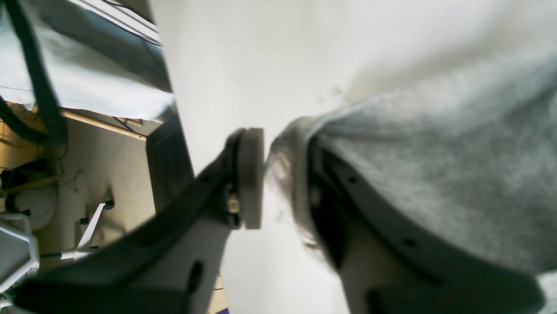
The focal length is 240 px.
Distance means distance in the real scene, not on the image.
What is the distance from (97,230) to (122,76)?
1.581 metres

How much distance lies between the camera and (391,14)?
19.1 cm

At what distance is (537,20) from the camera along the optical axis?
5.76 inches

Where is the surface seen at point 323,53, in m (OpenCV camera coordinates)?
(0.041, -0.094, 0.216)

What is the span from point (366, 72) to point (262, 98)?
0.336 ft

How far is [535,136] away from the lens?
136 millimetres

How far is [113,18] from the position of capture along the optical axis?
637 mm

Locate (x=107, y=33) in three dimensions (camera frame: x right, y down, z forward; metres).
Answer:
(-0.454, -0.326, 0.624)

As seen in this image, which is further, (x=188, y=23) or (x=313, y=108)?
(x=188, y=23)

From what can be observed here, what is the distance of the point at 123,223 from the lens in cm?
154.7

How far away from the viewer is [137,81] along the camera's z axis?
64.9cm

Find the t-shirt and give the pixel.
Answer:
(435,174)

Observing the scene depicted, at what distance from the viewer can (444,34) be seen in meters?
0.171

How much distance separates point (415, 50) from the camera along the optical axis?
17.9cm

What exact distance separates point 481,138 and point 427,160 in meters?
0.032

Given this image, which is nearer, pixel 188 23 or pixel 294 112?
pixel 294 112

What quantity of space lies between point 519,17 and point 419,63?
0.061m

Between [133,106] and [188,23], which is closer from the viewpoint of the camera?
[188,23]
